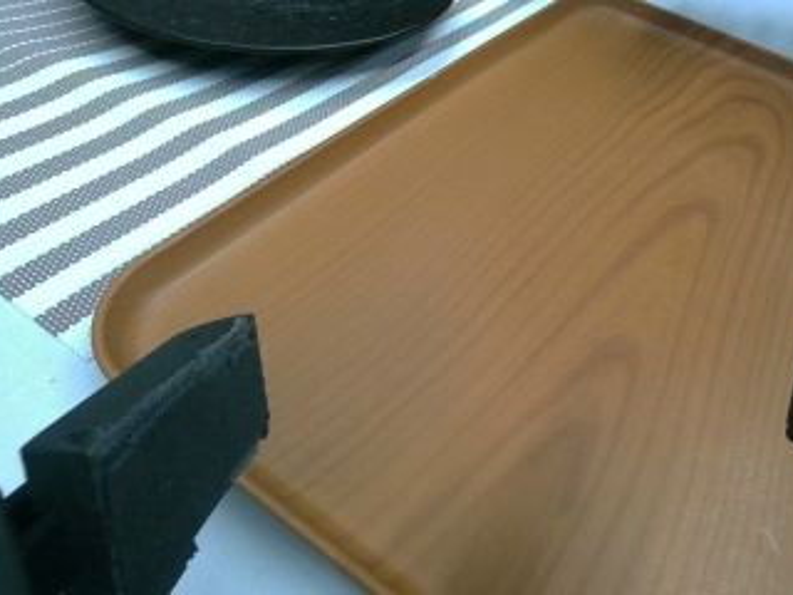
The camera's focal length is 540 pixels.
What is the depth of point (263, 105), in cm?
25.4
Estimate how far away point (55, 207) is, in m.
0.20
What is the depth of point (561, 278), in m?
0.21
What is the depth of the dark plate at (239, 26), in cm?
25.1
